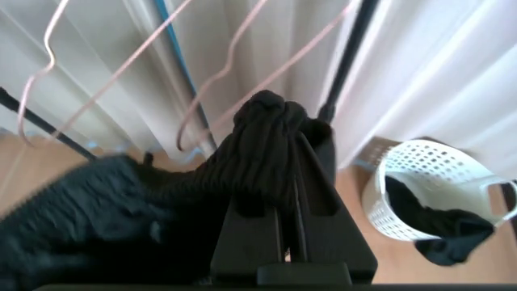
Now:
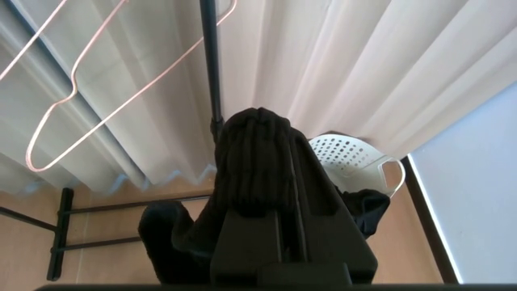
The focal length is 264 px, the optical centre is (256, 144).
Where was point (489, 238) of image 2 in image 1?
out of view
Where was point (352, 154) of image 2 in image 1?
[446, 167]
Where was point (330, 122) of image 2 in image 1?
[429, 128]
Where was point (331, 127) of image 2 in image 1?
[428, 133]
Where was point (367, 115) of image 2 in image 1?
[482, 125]
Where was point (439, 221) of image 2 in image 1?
out of view
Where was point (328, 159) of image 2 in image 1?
[413, 167]
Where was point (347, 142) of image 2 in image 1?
[444, 152]
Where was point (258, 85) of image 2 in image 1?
[361, 75]
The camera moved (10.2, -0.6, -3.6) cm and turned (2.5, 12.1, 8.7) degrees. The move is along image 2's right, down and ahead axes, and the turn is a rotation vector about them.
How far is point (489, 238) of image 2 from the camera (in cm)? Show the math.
Match in image 1: out of view, so can't triangulate
Estimated depth ~ 104.1 cm
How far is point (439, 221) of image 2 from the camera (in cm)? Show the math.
Match in image 1: out of view, so can't triangulate
Estimated depth ~ 128.7 cm
